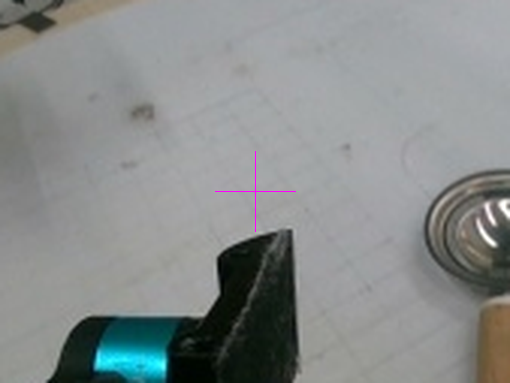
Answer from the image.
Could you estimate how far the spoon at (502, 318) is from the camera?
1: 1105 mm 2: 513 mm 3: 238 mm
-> 3: 238 mm
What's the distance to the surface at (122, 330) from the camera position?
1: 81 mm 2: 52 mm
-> 1: 81 mm
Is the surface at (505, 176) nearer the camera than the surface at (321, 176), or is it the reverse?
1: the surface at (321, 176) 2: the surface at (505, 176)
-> 2: the surface at (505, 176)
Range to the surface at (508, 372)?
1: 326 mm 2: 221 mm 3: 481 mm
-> 2: 221 mm
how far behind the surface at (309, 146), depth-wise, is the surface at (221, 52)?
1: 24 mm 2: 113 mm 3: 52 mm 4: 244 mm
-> 2: 113 mm
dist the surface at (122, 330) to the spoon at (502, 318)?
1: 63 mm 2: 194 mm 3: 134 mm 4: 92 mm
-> 2: 194 mm
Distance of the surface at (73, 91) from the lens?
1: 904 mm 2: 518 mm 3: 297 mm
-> 2: 518 mm
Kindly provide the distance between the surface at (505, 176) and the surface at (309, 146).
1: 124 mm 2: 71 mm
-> 1: 124 mm
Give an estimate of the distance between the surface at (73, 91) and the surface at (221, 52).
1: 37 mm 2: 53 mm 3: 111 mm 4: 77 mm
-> 3: 111 mm
